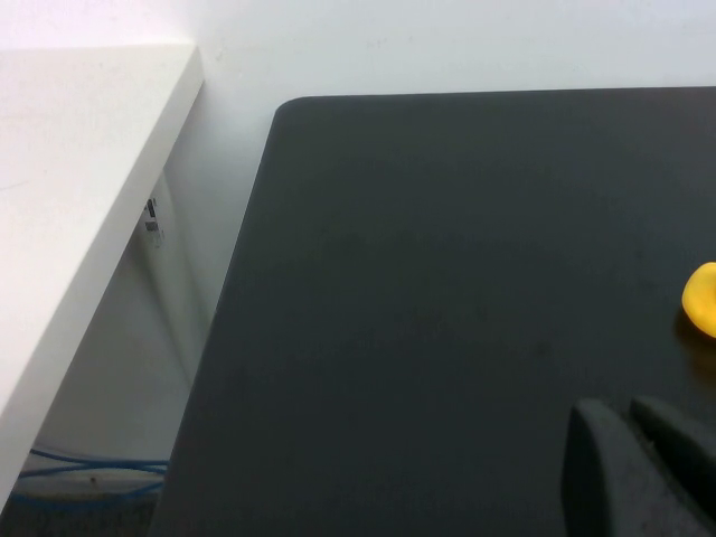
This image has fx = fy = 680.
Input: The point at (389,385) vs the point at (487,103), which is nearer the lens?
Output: the point at (389,385)
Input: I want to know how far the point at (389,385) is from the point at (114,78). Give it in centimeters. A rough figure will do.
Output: 45 cm
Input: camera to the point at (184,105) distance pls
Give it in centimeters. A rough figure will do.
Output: 69 cm
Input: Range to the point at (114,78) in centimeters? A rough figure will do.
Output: 68 cm
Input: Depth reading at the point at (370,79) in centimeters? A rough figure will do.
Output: 72 cm
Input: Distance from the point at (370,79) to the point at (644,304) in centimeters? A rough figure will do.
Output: 39 cm
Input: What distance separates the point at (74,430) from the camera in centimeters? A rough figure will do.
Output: 136 cm
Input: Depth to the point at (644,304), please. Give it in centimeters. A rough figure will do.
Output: 46 cm
